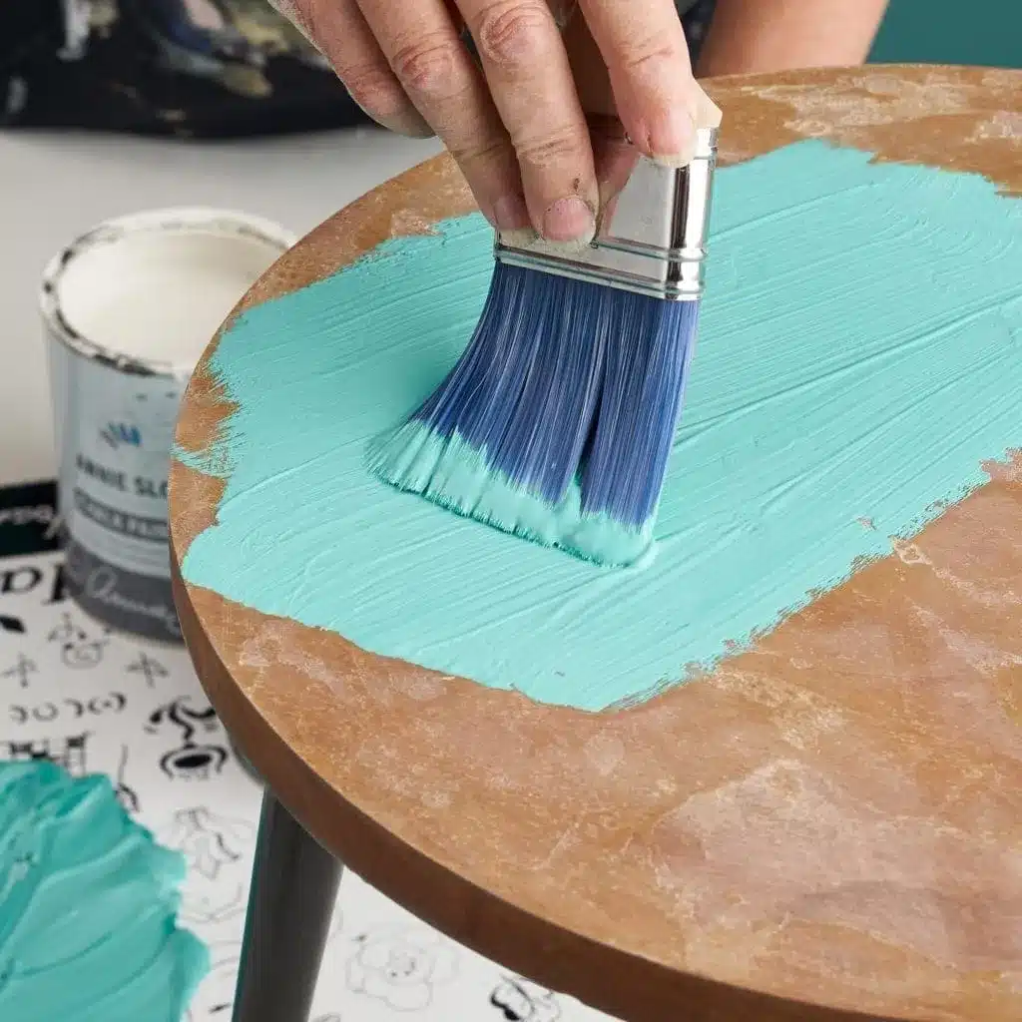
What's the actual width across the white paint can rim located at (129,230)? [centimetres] Something like 8.6 centimetres.
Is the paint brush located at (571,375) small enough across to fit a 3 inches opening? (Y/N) Y
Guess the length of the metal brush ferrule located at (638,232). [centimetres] About 5.4 centimetres, I think.
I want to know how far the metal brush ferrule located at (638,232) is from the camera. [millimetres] Estimated at 520 millimetres.
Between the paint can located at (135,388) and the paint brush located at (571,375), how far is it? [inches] They're about 9.0 inches apart.
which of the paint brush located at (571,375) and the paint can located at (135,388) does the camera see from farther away That would be the paint can.
